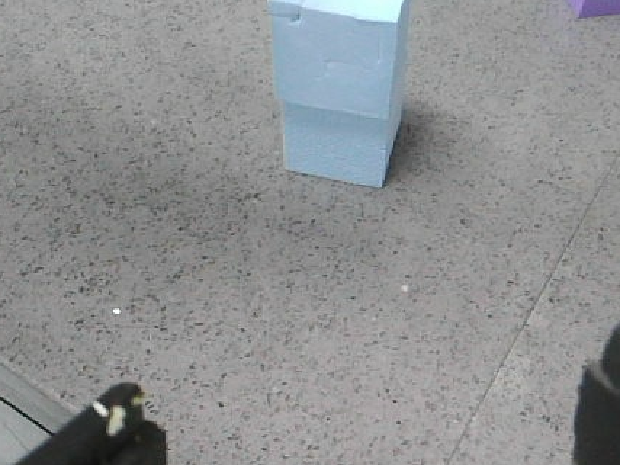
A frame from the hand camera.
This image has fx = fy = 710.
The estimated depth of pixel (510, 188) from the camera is 42 cm.
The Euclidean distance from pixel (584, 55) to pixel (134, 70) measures 31 cm.
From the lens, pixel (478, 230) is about 40 cm away.
